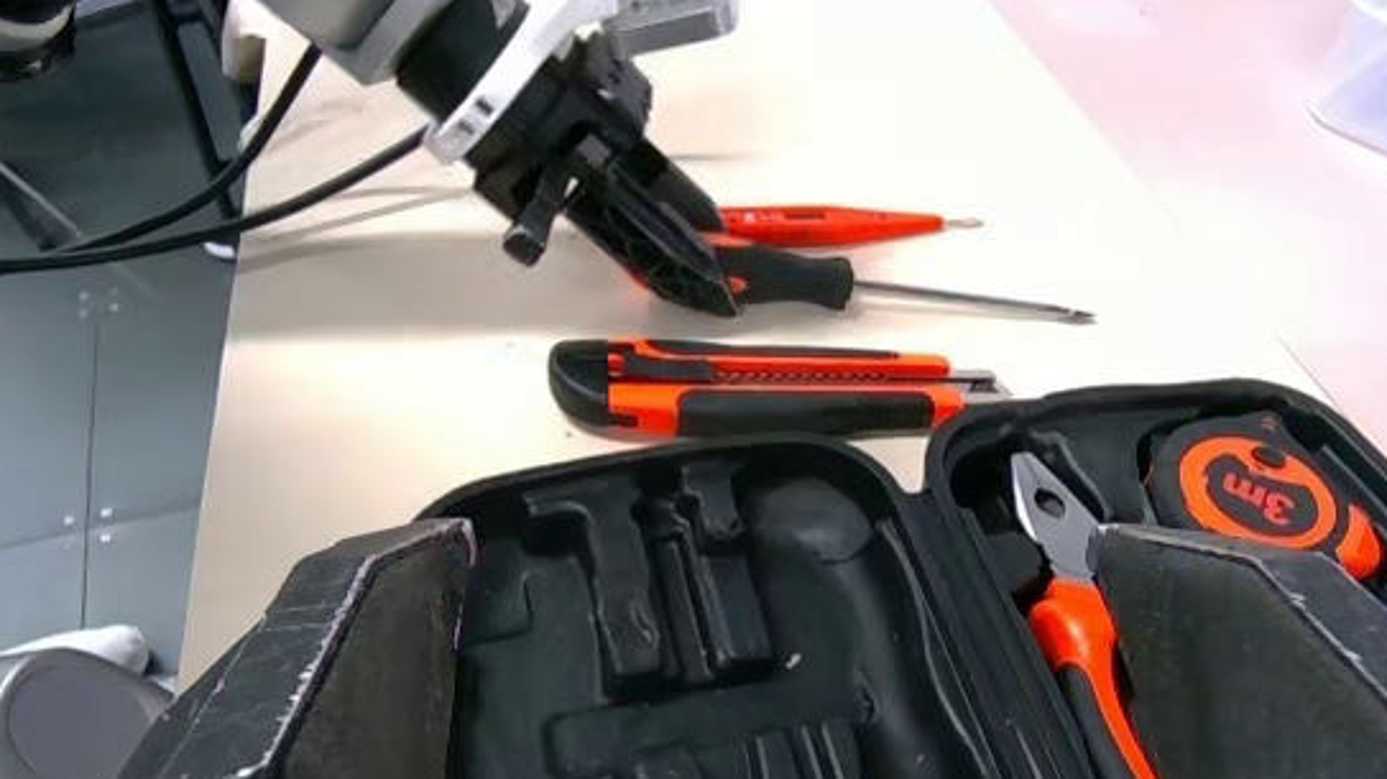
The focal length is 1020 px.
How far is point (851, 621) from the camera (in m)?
0.26
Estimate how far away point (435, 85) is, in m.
0.32
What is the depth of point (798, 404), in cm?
32.3
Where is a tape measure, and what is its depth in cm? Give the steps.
Location: (1227, 476)
Endpoints: (1157, 452), (1359, 509)
Size in pixels = sqrt((1359 - 1157)^2 + (509 - 452)^2) = 210 px
Physical size: about 5.6 cm
Depth = focal length * physical size / size in pixels = 1020 * 5.6 / 210 = 27.2 cm
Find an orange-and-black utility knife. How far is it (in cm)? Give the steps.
Location: (609, 381)
Endpoints: (553, 388), (1000, 388)
Size in pixels = 1000 - 553 = 447 px
Physical size: about 15.0 cm
Depth = focal length * physical size / size in pixels = 1020 * 15.0 / 447 = 34.2 cm
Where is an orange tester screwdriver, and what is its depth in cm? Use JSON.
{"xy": [767, 223], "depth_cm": 39.1}
